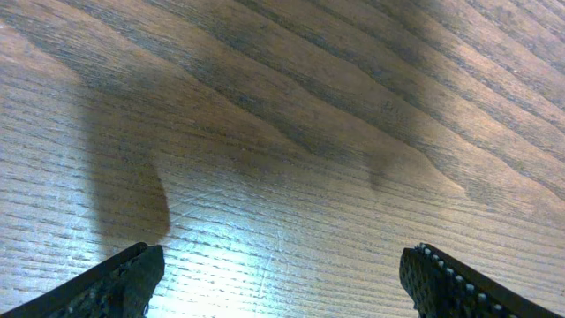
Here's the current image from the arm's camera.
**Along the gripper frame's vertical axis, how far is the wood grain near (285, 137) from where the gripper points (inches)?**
up 1.3 in

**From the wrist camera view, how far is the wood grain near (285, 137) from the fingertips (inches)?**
~1.7 in

